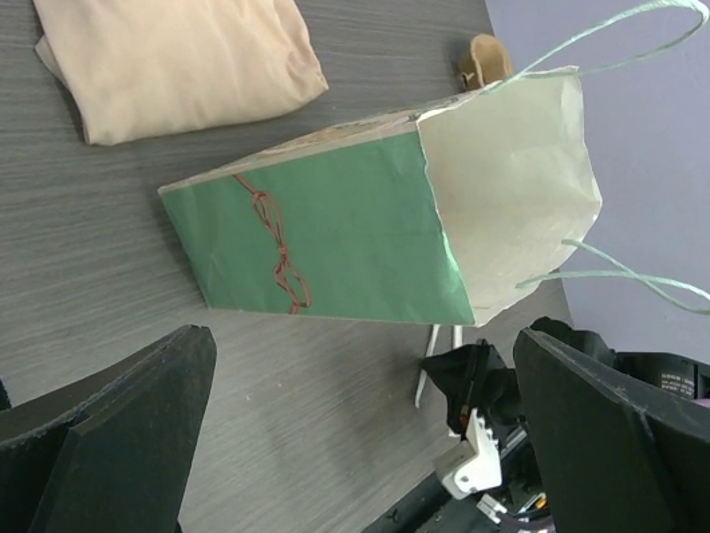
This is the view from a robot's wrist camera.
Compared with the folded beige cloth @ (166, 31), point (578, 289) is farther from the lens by 48.6 centimetres.
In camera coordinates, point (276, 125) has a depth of 54.0 centimetres.
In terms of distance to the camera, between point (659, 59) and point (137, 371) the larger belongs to point (659, 59).
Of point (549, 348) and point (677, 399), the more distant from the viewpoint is point (549, 348).
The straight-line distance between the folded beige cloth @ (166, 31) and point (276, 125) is 13.6 centimetres.
